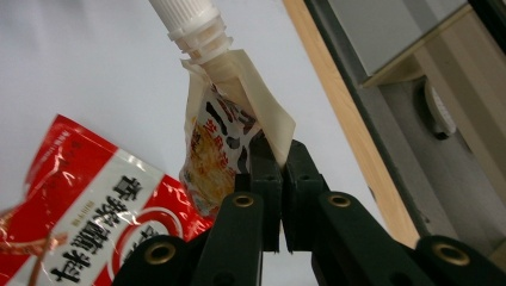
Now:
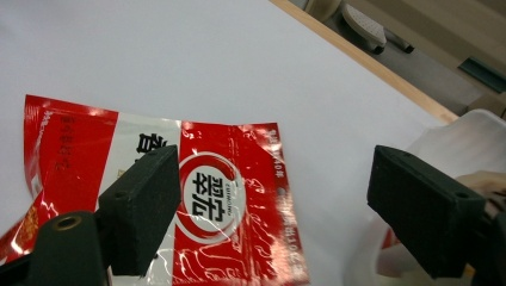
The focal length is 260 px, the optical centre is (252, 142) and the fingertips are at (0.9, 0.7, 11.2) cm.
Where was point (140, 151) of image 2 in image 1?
[115, 190]
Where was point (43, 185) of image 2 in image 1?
[28, 197]
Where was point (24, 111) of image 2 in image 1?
[51, 124]
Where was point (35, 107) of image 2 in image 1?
[59, 125]
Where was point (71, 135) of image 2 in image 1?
[70, 159]
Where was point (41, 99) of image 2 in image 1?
[66, 119]
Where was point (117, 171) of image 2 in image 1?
[88, 201]
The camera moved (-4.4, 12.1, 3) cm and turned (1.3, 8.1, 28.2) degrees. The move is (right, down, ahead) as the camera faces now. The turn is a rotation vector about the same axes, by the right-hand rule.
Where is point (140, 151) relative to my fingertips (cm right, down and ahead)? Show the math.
Match in image 1: (115, 190)
Lens distortion: small
Corrected for the turn = (115, 190) rotated by (-1.3, -8.1, -28.2) degrees = (110, 274)
Disparity in y = 274 - 151 = 123 px
Pixels from centre = 274 - 142 = 132 px
Depth = (focal length * move down - pixels from centre * move ahead) / disparity = (260 * 12.1 - 132 * 3) / 123 = (3146 - 396) / 123 = 2750 / 123 = 22.4 cm
Right of the camera = (x - centre x) * depth / focal length = (140 - 252) * 22.4 / 260 = -9.6 cm
Down from the camera = (y - centre y) * depth / focal length = (151 - 142) * 22.4 / 260 = 0.8 cm
Offset = (right, down, depth) - fingertips = (-9.6, 0.8, 22.4) - (0.9, 0.7, 11.2) = (-10.5, 0.1, 11.2) cm
Would closing now pinch that exact spot? no
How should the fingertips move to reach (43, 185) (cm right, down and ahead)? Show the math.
Match in image 1: (28, 197)
Lens distortion: small
Corrected for the turn = (28, 197) rotated by (-1.3, -8.1, -28.2) degrees = (19, 335)
Disparity in y = 335 - 185 = 150 px
Pixels from centre = 335 - 142 = 193 px
Depth = (focal length * move down - pixels from centre * move ahead) / disparity = (260 * 12.1 - 193 * 3) / 150 = (3146 - 579) / 150 = 2567 / 150 = 17.1 cm
Right of the camera ≈ -13.9 cm
Down from the camera ≈ 2.8 cm
Offset = (right, down, depth) - fingertips = (-13.9, 2.8, 17.1) - (0.9, 0.7, 11.2) = (-14.8, 2.1, 5.9) cm
Would closing now pinch that exact spot? no
